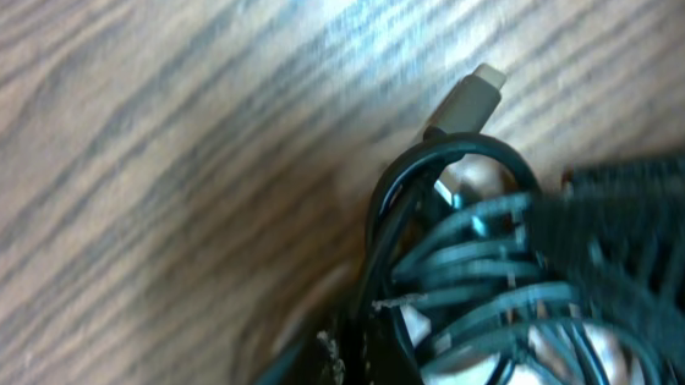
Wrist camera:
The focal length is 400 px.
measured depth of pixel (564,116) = 10.8 cm.
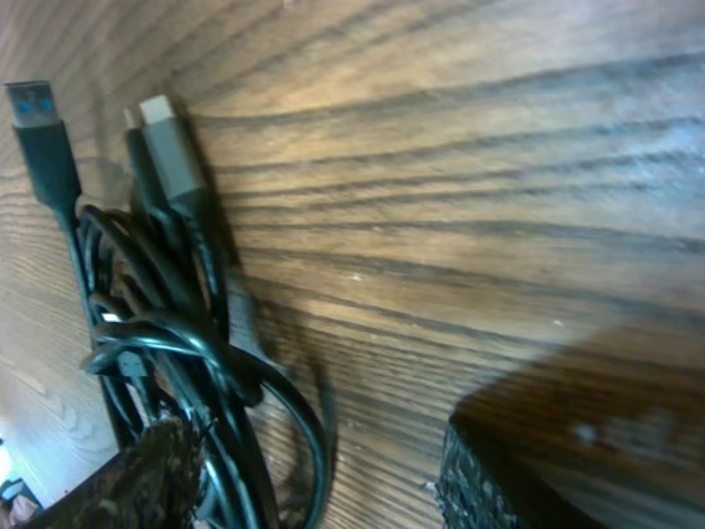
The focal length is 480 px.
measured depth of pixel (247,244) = 12.5 cm.
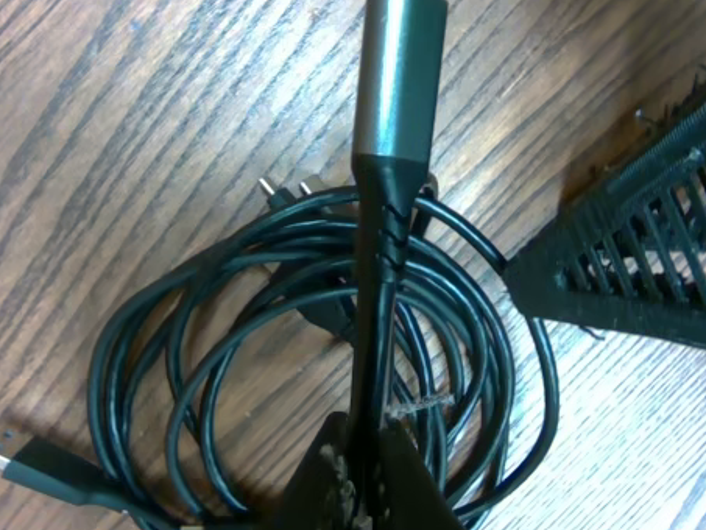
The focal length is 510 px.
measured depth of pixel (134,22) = 16.0 cm.
